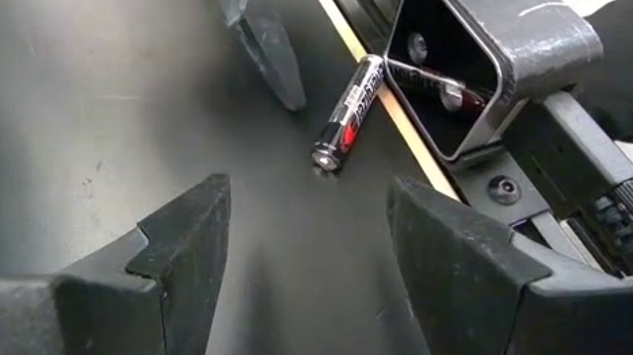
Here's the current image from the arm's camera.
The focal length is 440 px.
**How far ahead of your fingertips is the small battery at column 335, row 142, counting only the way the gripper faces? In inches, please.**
1.2 inches

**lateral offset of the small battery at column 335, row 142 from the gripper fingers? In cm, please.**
1.0 centimetres to the right

